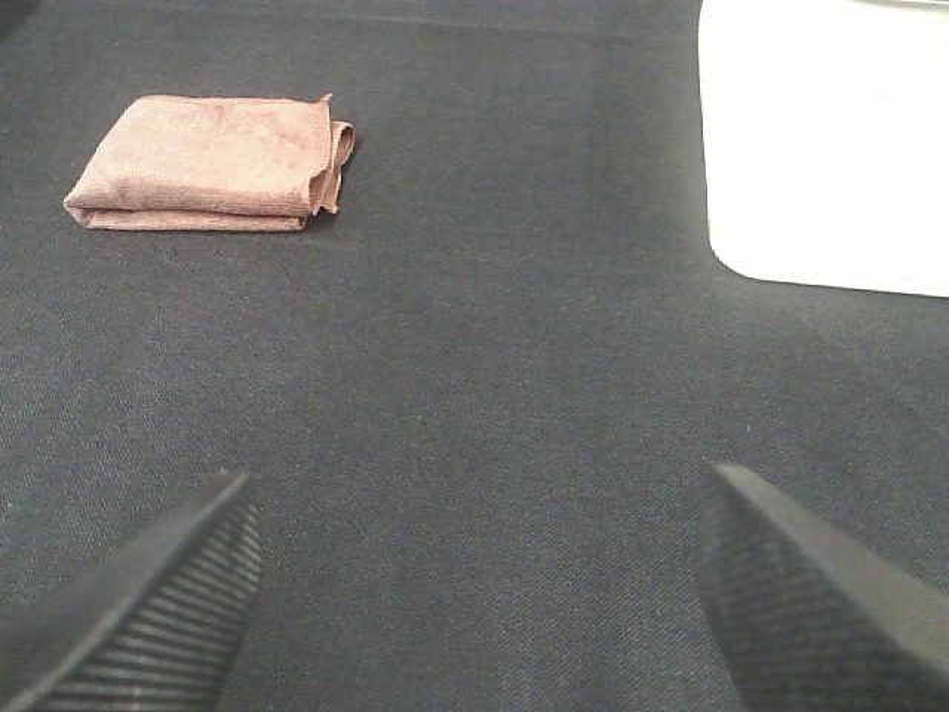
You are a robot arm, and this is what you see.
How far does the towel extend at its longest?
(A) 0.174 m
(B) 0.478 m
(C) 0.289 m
A
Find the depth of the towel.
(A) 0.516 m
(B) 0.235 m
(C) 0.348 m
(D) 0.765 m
A
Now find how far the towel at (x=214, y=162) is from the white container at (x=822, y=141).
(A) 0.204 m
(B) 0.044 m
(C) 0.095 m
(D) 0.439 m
D
